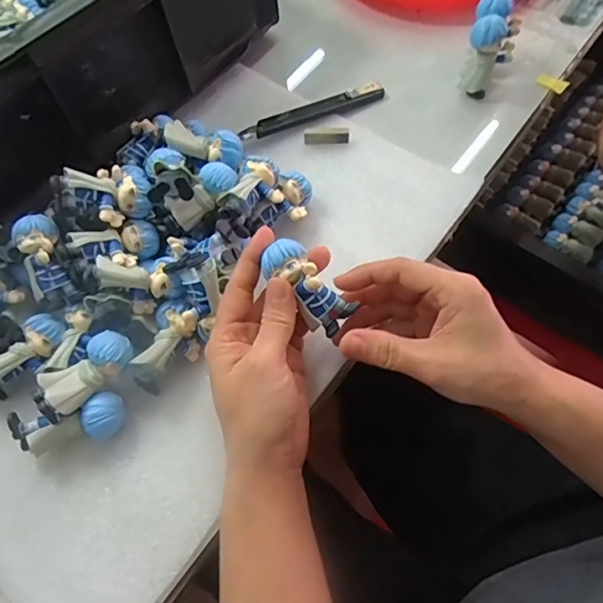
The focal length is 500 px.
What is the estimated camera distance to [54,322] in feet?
1.079

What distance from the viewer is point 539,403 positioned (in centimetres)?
27.9

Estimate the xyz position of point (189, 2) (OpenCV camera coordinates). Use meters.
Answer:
(-0.088, -0.236, 0.394)

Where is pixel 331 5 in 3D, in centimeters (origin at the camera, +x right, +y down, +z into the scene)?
(3.1, -30.4, 51.3)

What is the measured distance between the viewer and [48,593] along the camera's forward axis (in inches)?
10.92

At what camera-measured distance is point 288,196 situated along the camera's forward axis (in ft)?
1.214

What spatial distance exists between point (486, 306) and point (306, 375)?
116 mm

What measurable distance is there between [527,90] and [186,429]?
40.1cm

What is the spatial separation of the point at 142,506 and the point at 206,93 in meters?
0.355

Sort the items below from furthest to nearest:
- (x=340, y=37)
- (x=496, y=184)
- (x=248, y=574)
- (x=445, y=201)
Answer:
(x=496, y=184), (x=340, y=37), (x=445, y=201), (x=248, y=574)

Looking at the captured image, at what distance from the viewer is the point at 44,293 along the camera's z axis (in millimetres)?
328

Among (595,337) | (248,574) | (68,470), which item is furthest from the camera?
(595,337)

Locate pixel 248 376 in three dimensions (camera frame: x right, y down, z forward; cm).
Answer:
(-2.8, 3.9, 26.2)

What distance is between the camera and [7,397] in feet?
1.098

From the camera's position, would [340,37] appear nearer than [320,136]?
No

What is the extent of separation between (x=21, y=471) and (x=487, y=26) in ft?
1.508

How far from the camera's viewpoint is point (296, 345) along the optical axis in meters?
0.324

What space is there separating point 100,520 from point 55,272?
0.158 m

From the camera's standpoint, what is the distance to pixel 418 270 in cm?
28.8

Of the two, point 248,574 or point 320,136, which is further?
point 320,136

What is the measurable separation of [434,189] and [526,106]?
0.137 metres

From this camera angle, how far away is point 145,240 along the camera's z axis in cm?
33.9

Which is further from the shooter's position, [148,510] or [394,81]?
[394,81]
